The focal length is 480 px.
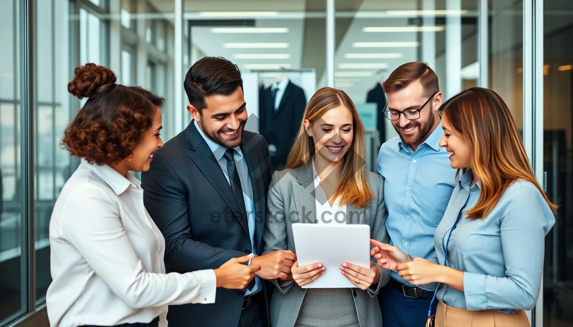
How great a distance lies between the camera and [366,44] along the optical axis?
4.91m

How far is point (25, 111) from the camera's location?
3.37m

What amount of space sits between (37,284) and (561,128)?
14.3 ft

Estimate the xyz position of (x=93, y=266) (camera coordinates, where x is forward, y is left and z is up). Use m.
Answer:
(1.50, 0.60, -0.32)

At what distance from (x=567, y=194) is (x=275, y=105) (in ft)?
8.98

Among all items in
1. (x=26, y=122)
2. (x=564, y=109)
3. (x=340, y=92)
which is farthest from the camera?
(x=564, y=109)

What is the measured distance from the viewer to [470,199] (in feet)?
6.02

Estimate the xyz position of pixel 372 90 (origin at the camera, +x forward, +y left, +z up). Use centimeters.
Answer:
(489, -87, 74)

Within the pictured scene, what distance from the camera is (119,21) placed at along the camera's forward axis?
5.13 meters

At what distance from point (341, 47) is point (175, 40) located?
1605mm

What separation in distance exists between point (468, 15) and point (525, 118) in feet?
5.66

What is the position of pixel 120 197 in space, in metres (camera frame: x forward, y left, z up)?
(1.63, 0.56, -0.12)

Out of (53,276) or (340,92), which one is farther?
(340,92)

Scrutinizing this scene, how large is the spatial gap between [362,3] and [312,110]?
9.86ft

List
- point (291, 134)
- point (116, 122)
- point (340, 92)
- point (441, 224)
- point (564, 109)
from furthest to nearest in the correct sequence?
1. point (291, 134)
2. point (564, 109)
3. point (340, 92)
4. point (441, 224)
5. point (116, 122)

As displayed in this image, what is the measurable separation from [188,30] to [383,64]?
2.01 meters

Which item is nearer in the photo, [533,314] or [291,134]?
[533,314]

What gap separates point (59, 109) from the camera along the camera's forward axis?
4.56 m

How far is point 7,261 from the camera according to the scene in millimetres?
3270

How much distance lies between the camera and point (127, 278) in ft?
4.91

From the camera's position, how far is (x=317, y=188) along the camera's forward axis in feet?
7.37

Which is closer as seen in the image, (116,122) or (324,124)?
(116,122)

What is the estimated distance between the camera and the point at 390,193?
226 cm
